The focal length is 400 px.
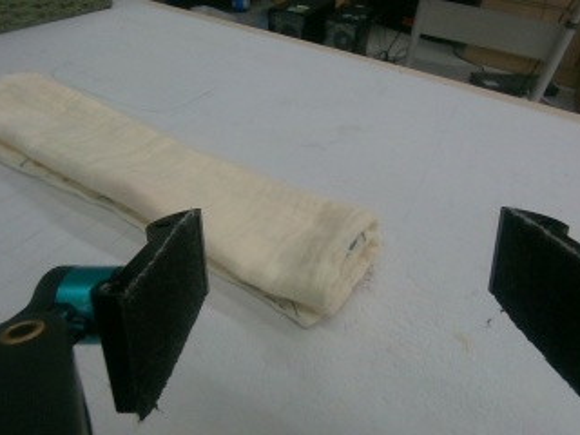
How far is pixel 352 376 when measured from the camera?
6.67 inches

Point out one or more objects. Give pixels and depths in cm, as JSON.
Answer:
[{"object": "cloth", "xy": [231, 212], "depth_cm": 21.6}]

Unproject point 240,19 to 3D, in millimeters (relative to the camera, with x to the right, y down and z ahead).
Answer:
(-339, -1363, 2708)

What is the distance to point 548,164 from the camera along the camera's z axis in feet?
1.017

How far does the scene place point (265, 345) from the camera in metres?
0.178

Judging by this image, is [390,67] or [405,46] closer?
[390,67]

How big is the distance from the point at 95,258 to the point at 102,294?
0.526ft

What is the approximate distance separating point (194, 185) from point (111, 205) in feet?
0.167

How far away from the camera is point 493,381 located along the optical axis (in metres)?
0.170

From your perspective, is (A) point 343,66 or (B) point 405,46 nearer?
(A) point 343,66

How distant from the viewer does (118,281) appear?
69 millimetres

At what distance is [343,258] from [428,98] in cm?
26.9

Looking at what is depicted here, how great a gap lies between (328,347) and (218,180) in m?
0.116

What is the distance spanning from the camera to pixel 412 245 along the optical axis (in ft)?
0.758

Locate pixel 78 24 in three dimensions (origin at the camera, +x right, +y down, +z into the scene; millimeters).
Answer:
(-249, -229, 474)

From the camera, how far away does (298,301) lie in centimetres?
17.6

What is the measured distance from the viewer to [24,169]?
0.836ft
